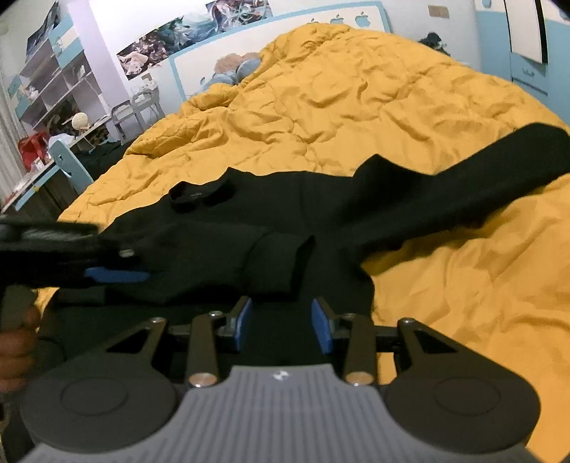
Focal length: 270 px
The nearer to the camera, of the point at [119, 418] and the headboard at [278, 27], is the point at [119, 418].
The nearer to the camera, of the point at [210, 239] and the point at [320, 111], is the point at [210, 239].
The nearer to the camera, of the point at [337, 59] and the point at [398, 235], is the point at [398, 235].
